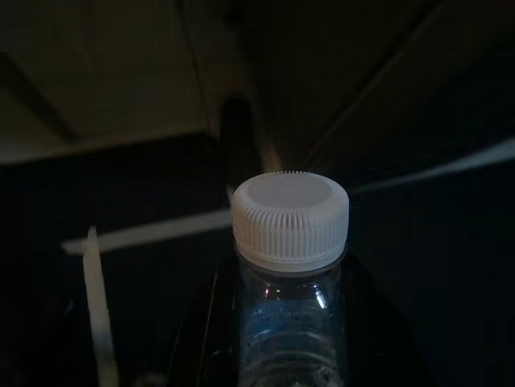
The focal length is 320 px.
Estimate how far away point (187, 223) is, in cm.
58.4
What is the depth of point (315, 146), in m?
0.42
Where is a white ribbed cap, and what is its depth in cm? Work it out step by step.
Location: (290, 215)
Edge pixels: (232, 222), (348, 222)
Size in the image = 348 - 232 = 116 px
Real size ≈ 2.7 cm
Depth = focal length × real size / size in the image = 320 × 2.7 / 116 = 7.4 cm
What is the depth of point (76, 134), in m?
0.59
